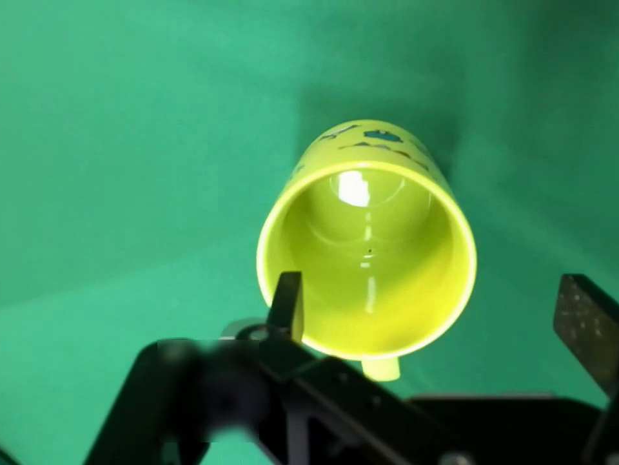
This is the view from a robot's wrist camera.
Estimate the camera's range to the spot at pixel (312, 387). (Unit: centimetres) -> 8.8cm
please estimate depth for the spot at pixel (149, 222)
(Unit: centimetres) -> 29.1cm
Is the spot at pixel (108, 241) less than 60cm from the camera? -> yes
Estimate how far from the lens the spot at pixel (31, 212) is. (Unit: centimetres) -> 29.7cm
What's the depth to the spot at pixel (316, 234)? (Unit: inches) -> 10.4in
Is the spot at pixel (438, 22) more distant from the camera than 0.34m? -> no
